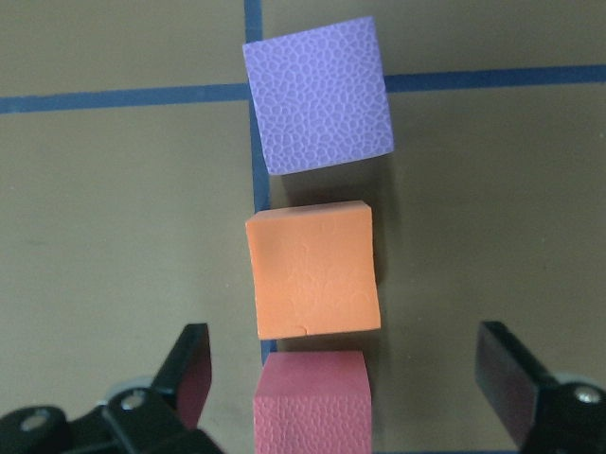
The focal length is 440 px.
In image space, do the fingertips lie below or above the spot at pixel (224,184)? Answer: below
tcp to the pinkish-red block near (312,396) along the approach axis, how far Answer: 53 mm
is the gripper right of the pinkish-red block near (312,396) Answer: yes
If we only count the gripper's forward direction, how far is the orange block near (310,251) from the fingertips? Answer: 57 mm
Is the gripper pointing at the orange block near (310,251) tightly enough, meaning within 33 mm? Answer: yes
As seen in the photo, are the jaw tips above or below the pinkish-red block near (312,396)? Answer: above
